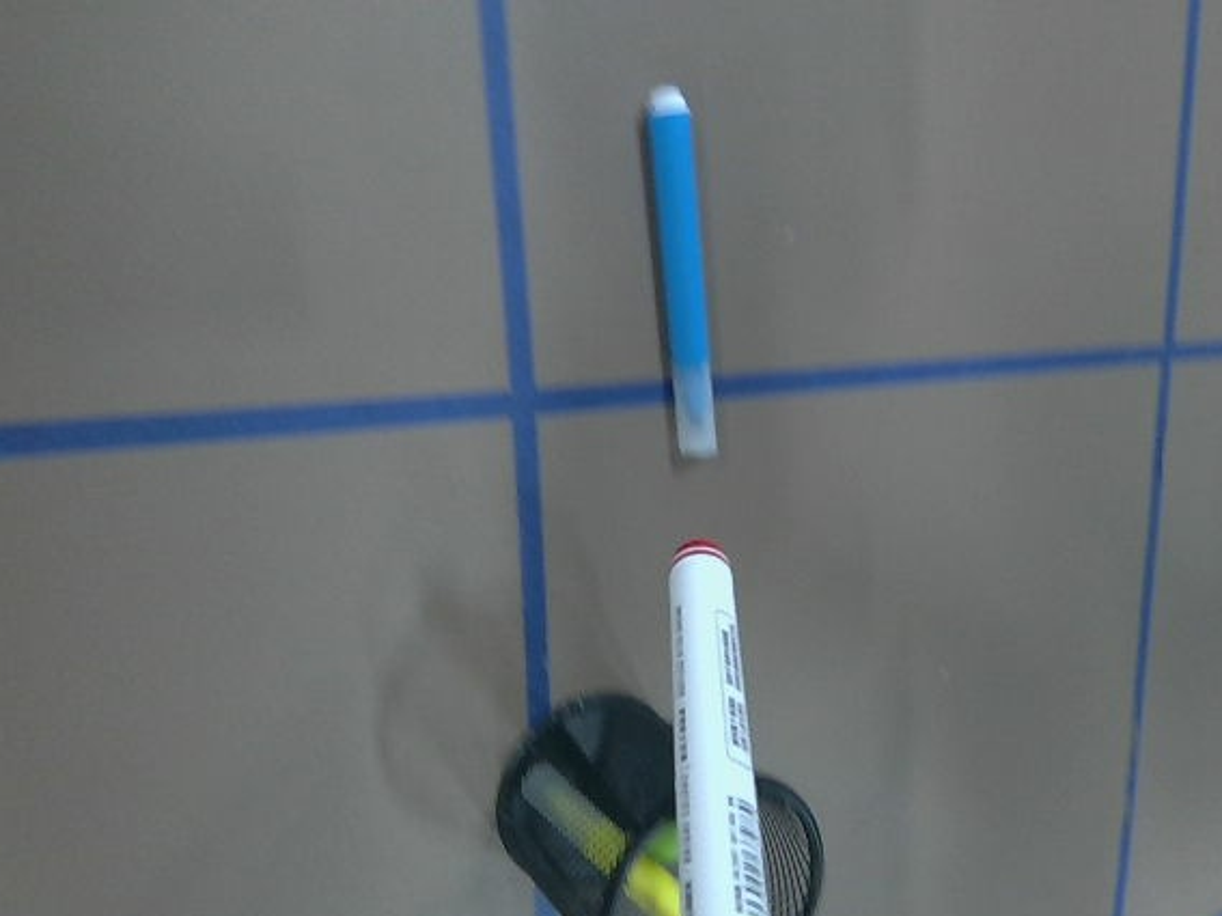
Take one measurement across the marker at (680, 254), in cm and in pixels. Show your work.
Physical size ≈ 14.1 cm
Opposite edges: (666, 85), (697, 458)
Size in the image = √((697 - 666)² + (458 - 85)²) = 374 px
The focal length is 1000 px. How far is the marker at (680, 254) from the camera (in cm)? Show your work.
Depth = focal length × physical size / size in the image = 1000 × 14.1 / 374 = 37.7 cm
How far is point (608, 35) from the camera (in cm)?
36.3
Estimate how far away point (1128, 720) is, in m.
0.608
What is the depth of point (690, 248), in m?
0.382
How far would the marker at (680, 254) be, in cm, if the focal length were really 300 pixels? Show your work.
Depth = focal length × physical size / size in the image = 300 × 14.1 / 374 = 11.3 cm
